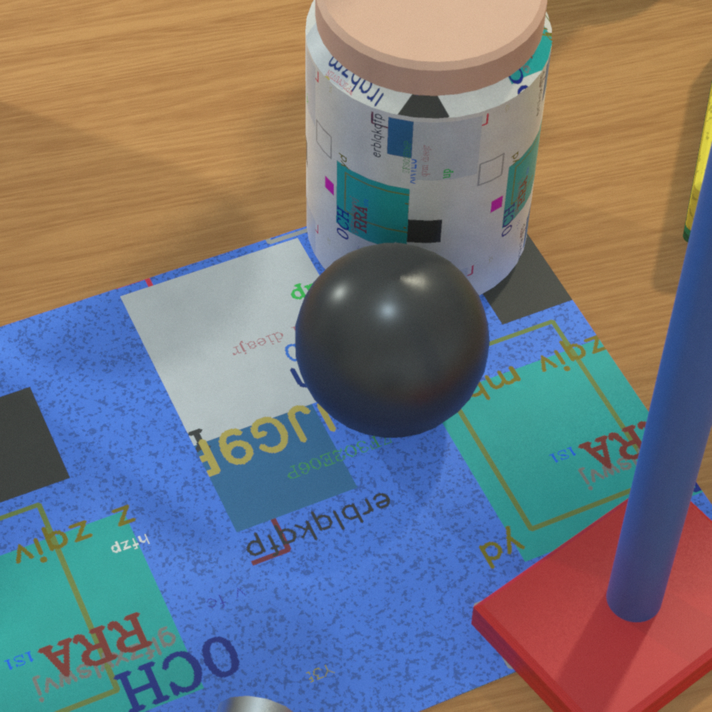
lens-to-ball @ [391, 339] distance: 61.8 centimeters
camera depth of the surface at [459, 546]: 64.0 centimeters
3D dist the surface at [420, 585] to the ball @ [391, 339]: 8.3 centimeters
